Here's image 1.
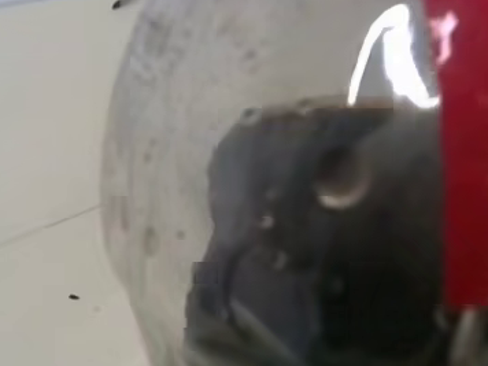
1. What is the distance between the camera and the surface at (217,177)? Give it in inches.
In camera coordinates, the surface at (217,177) has a depth of 7.8 in.
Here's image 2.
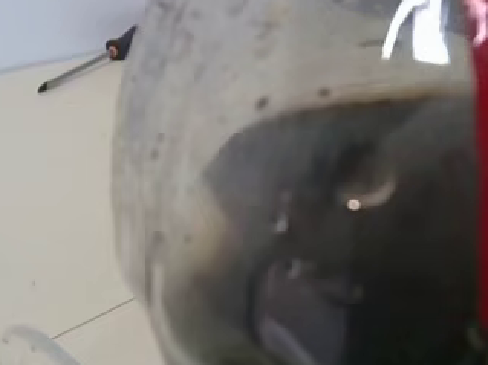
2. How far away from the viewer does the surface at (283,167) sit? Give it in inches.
The scene depth at the surface at (283,167) is 6.4 in.
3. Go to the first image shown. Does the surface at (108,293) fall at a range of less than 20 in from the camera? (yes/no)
Yes
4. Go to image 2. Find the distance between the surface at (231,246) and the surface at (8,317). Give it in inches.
distance from the surface at (231,246) to the surface at (8,317) is roughly 5.8 in
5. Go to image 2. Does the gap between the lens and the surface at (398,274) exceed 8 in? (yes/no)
No
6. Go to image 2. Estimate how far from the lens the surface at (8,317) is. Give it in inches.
The picture puts the surface at (8,317) at a depth of 9.8 in.
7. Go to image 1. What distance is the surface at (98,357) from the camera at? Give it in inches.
The z-distance from the camera to the surface at (98,357) is 6.7 in.
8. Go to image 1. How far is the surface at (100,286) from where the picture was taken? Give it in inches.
The surface at (100,286) appears at a camera distance of 7.8 in.
